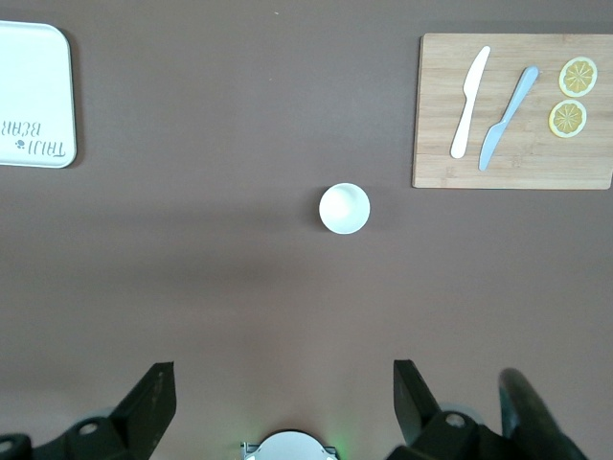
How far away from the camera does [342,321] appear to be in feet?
2.240

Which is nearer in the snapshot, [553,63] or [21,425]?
[553,63]

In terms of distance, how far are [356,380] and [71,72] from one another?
2.395 ft

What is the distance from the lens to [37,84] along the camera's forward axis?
59.3 centimetres

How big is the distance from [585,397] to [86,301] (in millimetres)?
968

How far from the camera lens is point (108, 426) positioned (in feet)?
0.347

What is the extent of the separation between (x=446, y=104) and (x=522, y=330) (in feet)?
1.432

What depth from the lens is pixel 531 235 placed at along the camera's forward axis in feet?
2.132

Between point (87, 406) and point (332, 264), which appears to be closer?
point (332, 264)

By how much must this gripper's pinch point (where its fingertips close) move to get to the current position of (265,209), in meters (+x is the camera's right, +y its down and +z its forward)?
(-0.063, -0.098, 0.478)

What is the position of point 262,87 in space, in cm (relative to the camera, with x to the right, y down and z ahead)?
(-7.4, -23.4, 60.0)

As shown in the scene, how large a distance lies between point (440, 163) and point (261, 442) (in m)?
0.631

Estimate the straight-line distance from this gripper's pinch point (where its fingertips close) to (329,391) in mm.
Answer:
605

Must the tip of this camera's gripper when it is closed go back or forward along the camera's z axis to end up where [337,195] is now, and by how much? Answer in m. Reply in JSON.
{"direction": "forward", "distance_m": 0.445}

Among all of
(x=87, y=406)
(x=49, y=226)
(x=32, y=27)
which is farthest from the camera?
(x=87, y=406)

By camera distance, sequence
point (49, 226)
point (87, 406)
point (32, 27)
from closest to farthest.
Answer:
1. point (32, 27)
2. point (49, 226)
3. point (87, 406)

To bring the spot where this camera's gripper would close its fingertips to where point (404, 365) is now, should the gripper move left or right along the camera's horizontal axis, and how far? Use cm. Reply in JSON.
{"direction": "right", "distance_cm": 4.7}

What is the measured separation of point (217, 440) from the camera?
73.6 cm

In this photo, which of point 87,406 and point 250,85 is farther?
point 87,406

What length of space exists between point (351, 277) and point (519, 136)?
36.6 centimetres

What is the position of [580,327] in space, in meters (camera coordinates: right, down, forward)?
(0.509, 0.179, 0.685)

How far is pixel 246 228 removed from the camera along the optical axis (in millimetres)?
648

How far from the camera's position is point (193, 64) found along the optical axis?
593 millimetres

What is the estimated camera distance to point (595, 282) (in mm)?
668

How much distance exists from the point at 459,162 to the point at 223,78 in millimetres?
410

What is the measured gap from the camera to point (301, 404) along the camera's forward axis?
71.9 cm

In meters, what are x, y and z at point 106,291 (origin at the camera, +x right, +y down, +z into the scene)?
(-0.368, 0.110, 0.671)
